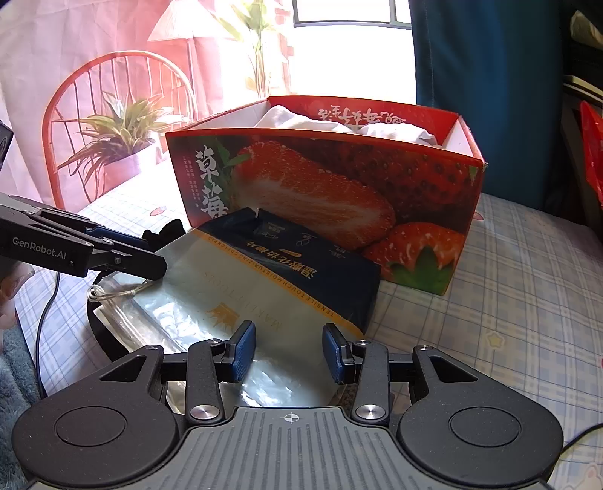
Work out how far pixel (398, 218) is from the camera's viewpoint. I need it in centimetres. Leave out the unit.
20.4
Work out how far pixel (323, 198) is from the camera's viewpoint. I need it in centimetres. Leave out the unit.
22.6
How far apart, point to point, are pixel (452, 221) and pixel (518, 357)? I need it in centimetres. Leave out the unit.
13.0
